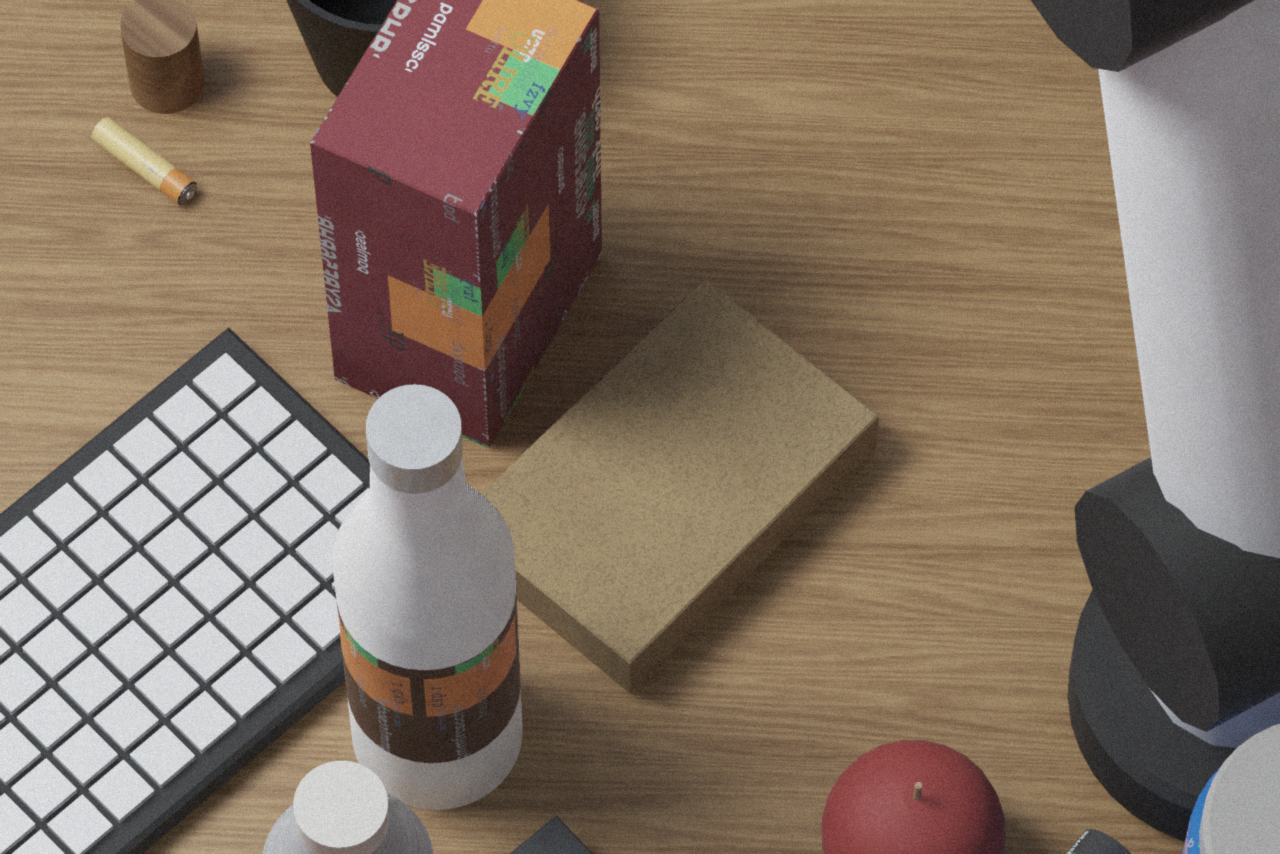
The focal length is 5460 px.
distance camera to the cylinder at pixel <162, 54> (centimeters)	200
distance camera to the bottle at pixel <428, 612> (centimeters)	178
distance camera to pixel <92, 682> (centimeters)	191
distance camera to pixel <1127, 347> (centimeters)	199
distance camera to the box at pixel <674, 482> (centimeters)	194
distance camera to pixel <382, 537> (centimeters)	176
